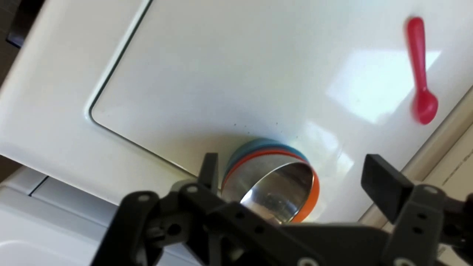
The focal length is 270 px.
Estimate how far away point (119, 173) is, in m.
0.352
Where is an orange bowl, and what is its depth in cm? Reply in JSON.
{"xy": [310, 201], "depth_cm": 36.0}
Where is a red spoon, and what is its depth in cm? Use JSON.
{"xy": [419, 70], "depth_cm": 36.9}
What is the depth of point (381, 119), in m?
0.390
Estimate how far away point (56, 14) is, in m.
0.283
